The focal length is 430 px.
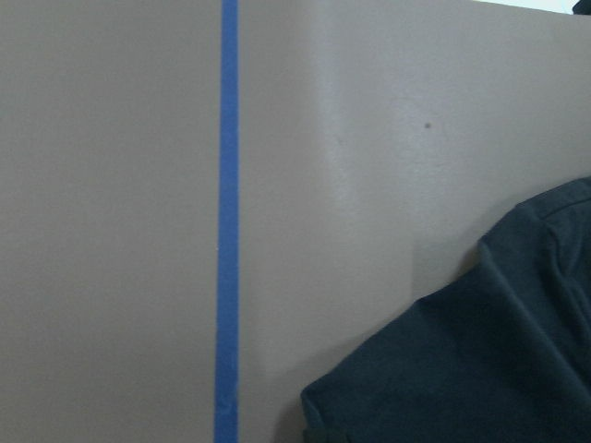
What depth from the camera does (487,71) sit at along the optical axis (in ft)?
0.964

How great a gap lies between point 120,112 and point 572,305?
0.849 feet

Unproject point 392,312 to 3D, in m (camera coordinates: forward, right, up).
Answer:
(0.214, 0.048, -0.044)

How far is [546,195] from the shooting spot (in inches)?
9.93

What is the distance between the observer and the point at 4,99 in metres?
0.219

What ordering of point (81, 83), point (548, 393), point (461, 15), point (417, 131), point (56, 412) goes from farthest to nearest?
1. point (461, 15)
2. point (417, 131)
3. point (81, 83)
4. point (548, 393)
5. point (56, 412)

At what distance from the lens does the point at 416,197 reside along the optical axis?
0.795 feet

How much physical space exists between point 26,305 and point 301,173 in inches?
5.65

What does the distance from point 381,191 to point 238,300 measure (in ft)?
0.328

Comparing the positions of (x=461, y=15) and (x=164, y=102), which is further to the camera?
(x=461, y=15)

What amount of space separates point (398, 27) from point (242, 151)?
0.151 m

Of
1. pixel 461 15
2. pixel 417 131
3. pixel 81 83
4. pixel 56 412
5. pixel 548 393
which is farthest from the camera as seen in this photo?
pixel 461 15

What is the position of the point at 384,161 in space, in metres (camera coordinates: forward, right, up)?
(0.248, 0.051, 0.036)

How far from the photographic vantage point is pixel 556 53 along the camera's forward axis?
316mm

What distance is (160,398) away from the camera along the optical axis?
0.179 m

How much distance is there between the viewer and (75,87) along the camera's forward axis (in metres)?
0.229

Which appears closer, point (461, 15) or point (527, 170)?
point (527, 170)

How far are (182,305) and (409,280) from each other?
11.4cm

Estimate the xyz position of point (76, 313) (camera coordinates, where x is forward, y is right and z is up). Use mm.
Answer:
(186, -95, -39)

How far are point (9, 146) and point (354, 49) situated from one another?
205 millimetres

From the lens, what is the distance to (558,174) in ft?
0.886

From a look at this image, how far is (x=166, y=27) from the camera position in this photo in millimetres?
257

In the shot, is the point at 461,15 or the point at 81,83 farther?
the point at 461,15
